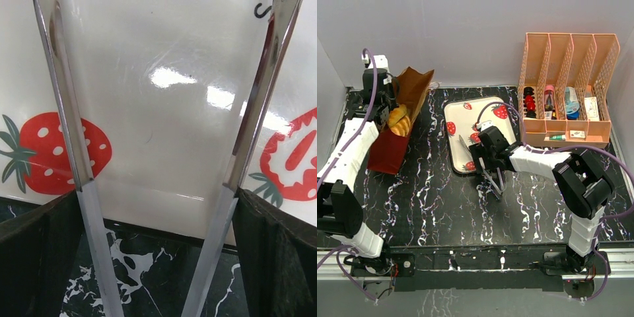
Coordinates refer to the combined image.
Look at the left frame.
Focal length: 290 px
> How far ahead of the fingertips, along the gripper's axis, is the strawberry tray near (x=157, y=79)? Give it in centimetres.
4.8 centimetres.
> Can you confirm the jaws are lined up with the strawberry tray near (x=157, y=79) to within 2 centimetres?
No.
